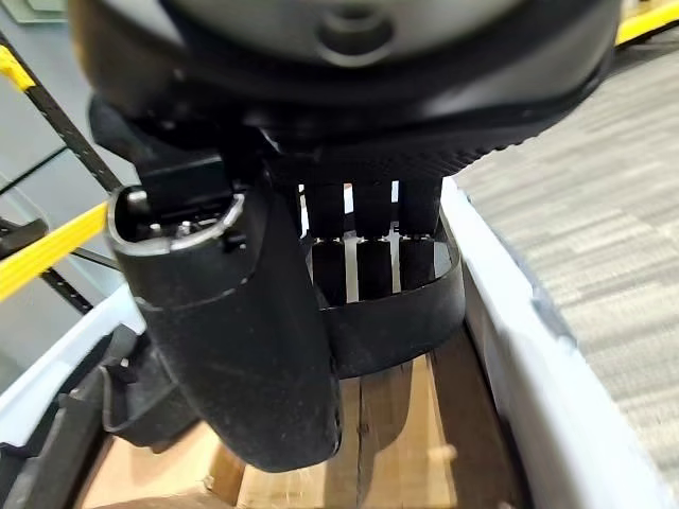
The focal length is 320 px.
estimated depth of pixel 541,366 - 0.15 m
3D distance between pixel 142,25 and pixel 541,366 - 0.18 m
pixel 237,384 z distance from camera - 0.07 m
